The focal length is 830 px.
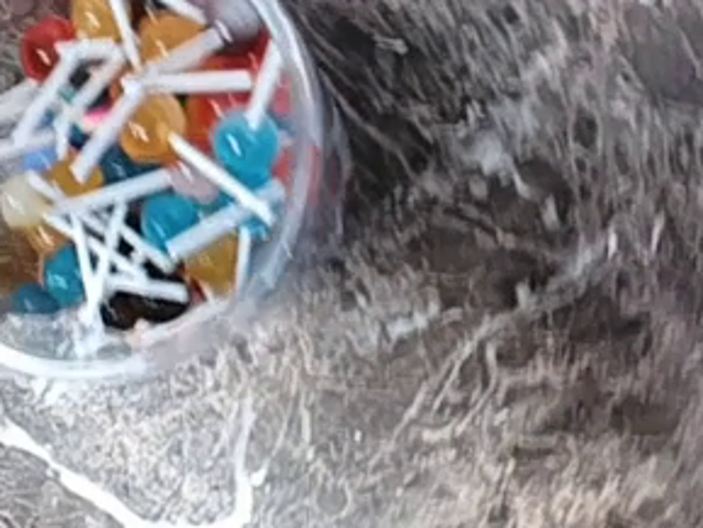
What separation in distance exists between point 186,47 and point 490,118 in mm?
94

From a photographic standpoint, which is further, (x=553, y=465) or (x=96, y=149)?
(x=553, y=465)

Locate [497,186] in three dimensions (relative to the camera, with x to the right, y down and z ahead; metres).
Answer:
(0.040, -0.021, 0.223)

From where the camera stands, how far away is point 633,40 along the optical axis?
220 millimetres

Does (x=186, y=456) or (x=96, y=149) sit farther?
(x=186, y=456)

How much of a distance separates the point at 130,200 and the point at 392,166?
3.20 inches

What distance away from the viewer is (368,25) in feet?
0.737

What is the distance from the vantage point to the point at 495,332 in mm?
223

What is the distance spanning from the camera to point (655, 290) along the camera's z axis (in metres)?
0.220

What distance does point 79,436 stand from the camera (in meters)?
0.232

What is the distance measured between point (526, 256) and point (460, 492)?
0.223 ft

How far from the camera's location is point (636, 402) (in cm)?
22.1

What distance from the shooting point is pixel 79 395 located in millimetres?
231

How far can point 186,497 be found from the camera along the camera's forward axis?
9.04 inches

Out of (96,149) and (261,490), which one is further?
(261,490)

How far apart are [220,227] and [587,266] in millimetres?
106

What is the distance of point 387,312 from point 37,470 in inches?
4.52

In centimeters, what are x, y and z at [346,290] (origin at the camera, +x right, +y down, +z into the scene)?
(-0.1, 0.7, 22.6)

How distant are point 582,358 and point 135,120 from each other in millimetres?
133

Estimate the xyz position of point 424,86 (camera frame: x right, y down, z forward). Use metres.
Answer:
(0.020, -0.049, 0.224)

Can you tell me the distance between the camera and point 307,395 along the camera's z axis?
22.7 centimetres
